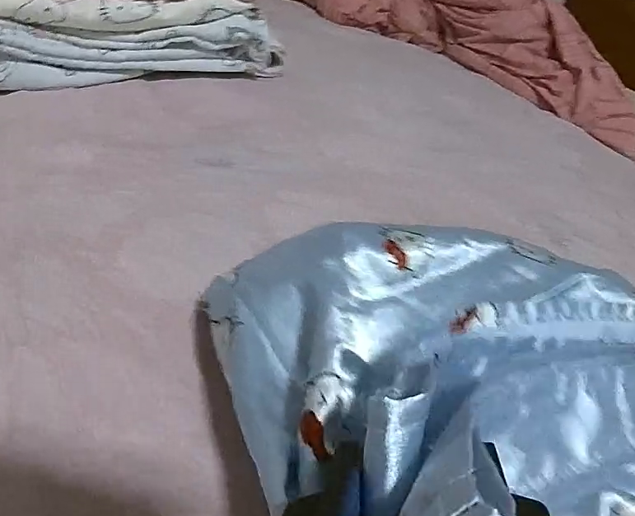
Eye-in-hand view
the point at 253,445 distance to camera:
145 mm.
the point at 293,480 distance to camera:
132 mm.
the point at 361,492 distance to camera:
104 mm.
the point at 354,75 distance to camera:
595 mm.
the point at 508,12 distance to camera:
935 mm.
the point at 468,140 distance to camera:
533 mm.
